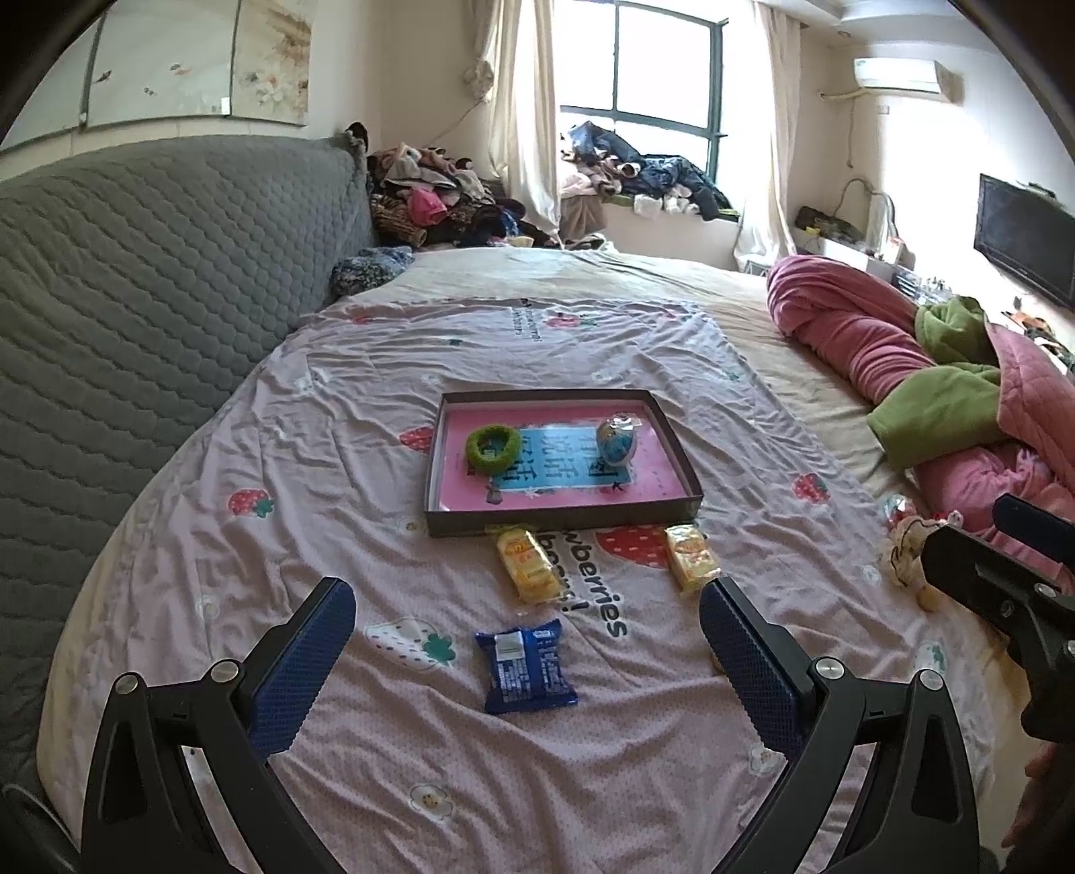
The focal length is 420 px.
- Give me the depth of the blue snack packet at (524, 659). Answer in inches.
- 11.6 inches
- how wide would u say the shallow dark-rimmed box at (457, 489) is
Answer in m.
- 0.319 meters
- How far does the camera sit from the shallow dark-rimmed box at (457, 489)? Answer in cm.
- 47.3 centimeters
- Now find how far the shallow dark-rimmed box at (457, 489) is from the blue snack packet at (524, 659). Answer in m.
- 0.229 meters
